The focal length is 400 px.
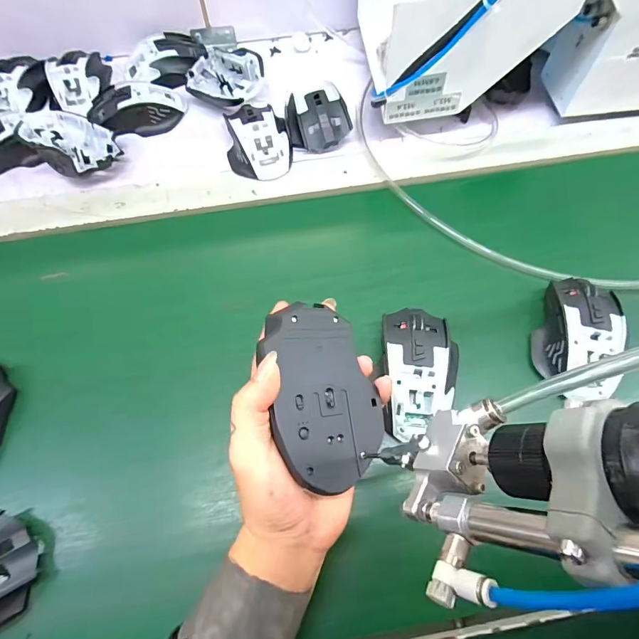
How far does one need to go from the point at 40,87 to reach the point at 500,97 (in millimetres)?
581

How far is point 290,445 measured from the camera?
224 mm

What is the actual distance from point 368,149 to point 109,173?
0.994ft

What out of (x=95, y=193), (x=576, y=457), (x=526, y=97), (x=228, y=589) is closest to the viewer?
(x=576, y=457)

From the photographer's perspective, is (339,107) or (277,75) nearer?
(339,107)

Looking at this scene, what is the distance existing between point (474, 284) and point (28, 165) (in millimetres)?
538

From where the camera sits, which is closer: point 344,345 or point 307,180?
point 344,345

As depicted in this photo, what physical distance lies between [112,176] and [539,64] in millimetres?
548

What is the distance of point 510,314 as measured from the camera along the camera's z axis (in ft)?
1.262

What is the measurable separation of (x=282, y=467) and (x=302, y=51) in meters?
0.559

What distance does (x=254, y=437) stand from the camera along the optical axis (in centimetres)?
21.7

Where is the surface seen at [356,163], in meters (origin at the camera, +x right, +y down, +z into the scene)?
(0.043, -0.182, 0.461)

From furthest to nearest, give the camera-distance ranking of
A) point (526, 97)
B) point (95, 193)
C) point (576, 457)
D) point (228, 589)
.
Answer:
point (526, 97) > point (95, 193) > point (228, 589) > point (576, 457)

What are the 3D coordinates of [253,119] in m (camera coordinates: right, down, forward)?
(-0.075, -0.227, 0.450)

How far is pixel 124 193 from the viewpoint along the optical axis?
451mm

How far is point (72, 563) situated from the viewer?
31.4cm

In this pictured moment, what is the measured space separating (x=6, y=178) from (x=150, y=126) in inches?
6.96

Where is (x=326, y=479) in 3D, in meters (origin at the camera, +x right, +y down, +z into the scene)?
(0.004, 0.092, 0.230)

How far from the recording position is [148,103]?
1.562ft

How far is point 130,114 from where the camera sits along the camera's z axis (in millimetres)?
475

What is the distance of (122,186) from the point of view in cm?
45.5

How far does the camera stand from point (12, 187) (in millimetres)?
464
